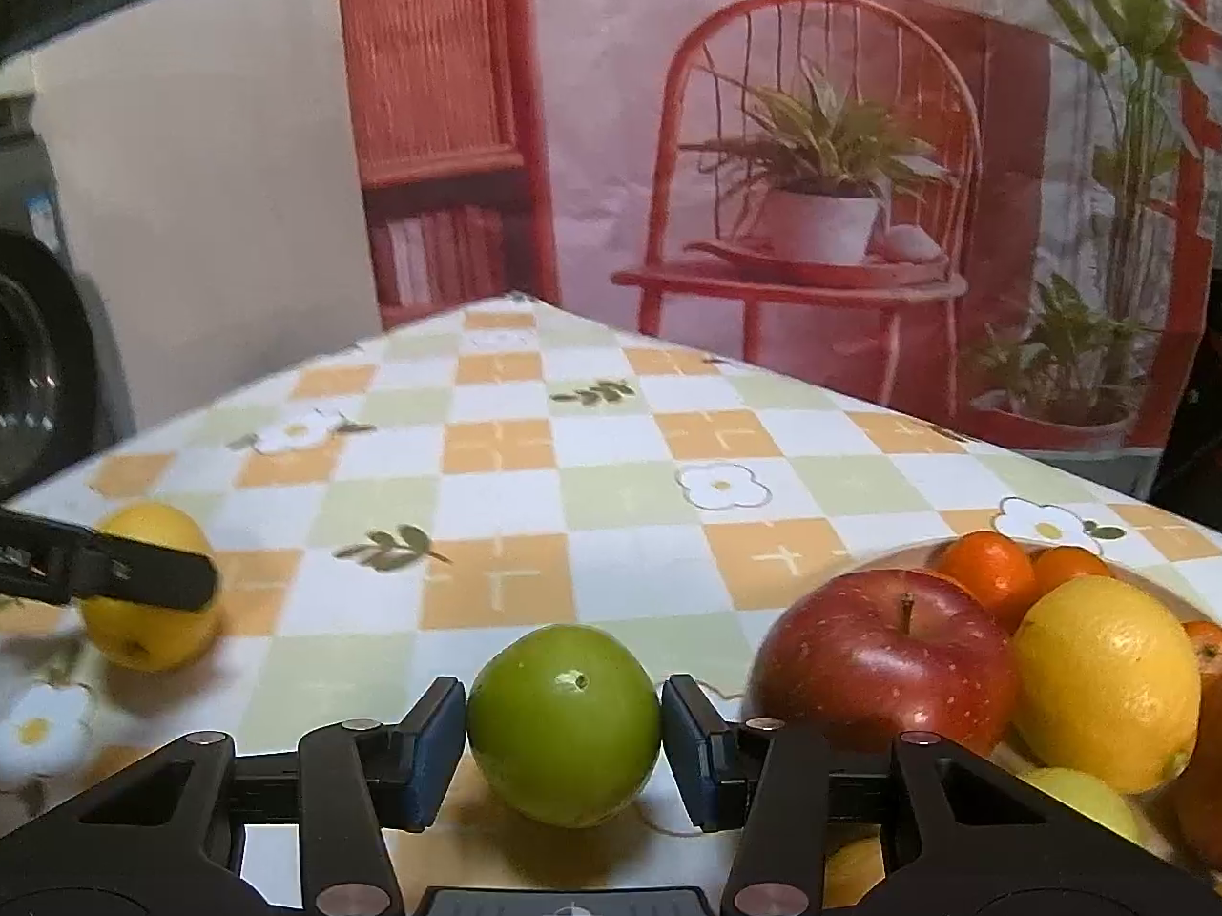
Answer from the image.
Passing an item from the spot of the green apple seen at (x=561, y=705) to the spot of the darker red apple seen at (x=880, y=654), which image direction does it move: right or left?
right
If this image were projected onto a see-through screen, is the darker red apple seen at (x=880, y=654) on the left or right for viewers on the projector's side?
right
